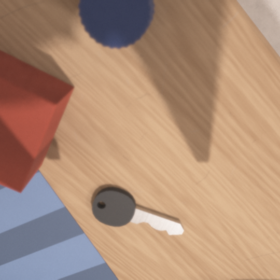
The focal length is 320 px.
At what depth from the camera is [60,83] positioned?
0.400 feet

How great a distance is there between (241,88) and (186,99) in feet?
0.070

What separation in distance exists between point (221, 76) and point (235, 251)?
8.7 cm

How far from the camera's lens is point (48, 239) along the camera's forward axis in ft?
0.523

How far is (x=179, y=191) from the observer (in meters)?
0.142

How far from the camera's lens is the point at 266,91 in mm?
121

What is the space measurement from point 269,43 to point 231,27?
1.6cm

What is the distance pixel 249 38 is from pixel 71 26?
0.064 meters

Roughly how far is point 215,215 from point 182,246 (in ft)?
0.078

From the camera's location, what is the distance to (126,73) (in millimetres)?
123

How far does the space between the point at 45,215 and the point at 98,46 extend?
83 mm

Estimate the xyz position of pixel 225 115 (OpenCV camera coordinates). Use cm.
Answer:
(3.4, -1.0, 12.6)

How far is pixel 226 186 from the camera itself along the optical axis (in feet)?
0.457

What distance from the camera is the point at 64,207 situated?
0.494ft

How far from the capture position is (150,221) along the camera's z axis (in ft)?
0.482

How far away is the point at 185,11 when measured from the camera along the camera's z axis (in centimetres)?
11.2

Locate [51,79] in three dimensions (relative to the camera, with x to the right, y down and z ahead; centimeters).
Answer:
(-3.3, -2.2, 12.1)

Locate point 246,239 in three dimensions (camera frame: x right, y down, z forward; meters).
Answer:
(0.050, 0.048, 0.151)
